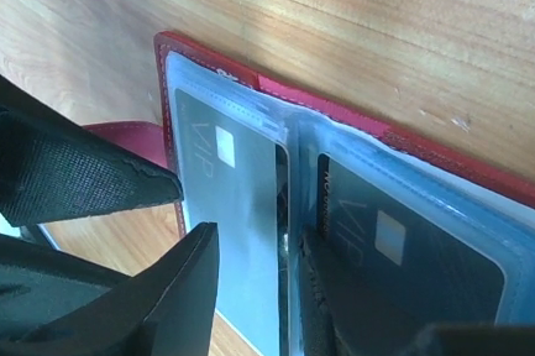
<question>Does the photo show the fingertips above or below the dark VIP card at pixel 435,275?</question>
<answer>above</answer>
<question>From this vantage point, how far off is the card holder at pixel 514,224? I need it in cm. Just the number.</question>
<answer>9.5</answer>
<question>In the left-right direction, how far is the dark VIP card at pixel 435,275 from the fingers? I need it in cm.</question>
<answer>3.9 to the right</answer>
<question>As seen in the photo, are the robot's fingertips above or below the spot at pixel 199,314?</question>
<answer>above</answer>
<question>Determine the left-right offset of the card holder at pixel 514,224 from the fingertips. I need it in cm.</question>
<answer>4.9 to the right</answer>
